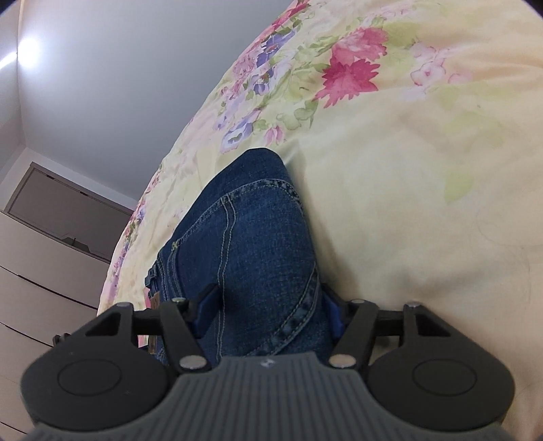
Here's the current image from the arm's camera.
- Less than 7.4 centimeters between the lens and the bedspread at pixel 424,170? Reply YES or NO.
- NO
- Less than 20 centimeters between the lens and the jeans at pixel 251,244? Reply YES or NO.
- YES
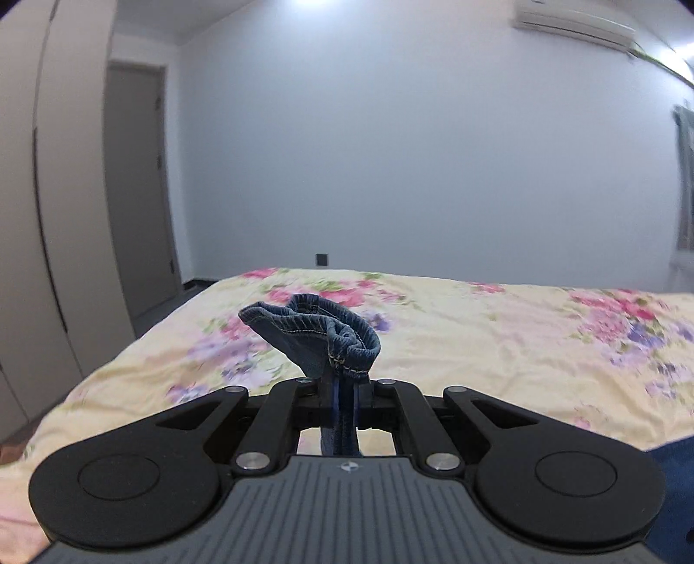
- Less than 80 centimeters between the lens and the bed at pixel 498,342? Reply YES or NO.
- YES
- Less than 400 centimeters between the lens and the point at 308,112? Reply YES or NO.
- YES
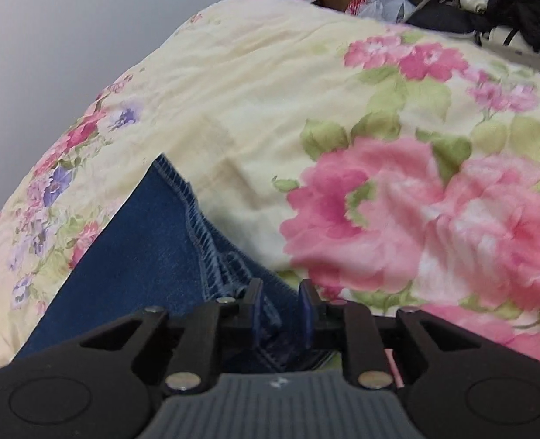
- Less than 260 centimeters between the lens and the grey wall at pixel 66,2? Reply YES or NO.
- YES
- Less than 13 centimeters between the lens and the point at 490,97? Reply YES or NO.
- NO
